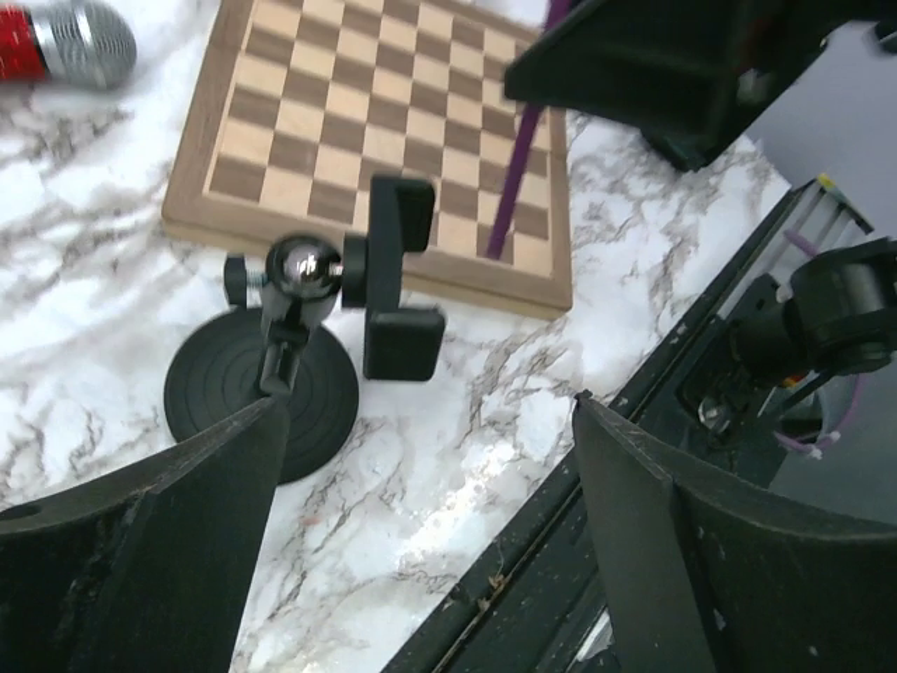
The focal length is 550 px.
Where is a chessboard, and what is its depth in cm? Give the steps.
Location: (323, 94)
Endpoints: (195, 95), (566, 174)
Apparent size = √((566 - 195)² + (174 - 95)²) = 379 px
Physical size ≈ 28.8 cm
Depth = focal length · physical size / apparent size = 550 · 28.8 / 379 = 41.8 cm
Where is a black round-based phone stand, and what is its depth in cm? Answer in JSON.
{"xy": [213, 372], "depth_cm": 31.8}
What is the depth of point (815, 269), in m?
0.406
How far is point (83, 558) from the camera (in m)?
0.069
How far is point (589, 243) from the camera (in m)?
0.485
